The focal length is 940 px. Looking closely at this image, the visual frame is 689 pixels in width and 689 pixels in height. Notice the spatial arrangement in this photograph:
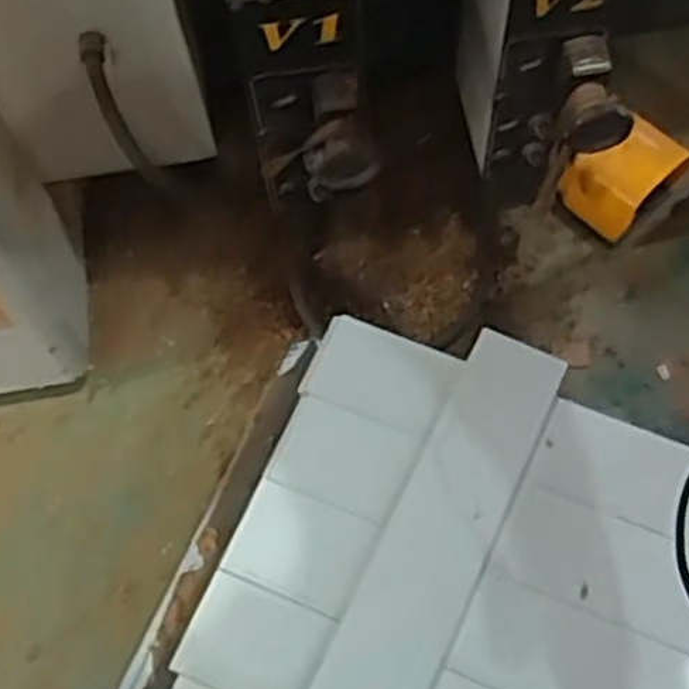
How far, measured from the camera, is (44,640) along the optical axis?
1.10m

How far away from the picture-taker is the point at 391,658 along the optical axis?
71.7cm

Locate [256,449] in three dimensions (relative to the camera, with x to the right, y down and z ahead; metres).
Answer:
(-0.097, 0.117, 1.064)

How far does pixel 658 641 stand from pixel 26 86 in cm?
89.0

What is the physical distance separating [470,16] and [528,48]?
20.0 centimetres

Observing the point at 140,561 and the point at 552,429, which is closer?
the point at 552,429

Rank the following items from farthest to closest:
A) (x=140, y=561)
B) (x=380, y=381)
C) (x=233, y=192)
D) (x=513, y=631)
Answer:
1. (x=233, y=192)
2. (x=140, y=561)
3. (x=380, y=381)
4. (x=513, y=631)

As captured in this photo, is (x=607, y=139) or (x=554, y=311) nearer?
(x=607, y=139)

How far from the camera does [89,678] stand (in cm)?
108.7

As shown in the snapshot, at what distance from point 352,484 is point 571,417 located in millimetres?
191

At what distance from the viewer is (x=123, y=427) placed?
3.940 feet

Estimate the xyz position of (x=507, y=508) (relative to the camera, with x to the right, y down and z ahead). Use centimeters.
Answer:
(13.1, 13.1, 75.2)

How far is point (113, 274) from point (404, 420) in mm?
642

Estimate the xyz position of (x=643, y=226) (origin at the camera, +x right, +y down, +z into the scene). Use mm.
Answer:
(420, -166, 1290)

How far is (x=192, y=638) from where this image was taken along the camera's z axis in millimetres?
734

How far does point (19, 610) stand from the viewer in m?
1.11

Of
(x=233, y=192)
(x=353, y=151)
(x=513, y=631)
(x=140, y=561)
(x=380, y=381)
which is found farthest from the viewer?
(x=233, y=192)

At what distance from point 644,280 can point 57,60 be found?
803 mm

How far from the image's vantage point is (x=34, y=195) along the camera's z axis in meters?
1.02

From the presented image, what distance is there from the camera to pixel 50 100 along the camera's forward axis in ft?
3.71

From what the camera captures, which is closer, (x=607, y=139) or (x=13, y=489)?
(x=607, y=139)

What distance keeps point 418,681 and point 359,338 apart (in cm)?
28.3

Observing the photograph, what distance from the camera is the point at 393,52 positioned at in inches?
48.11
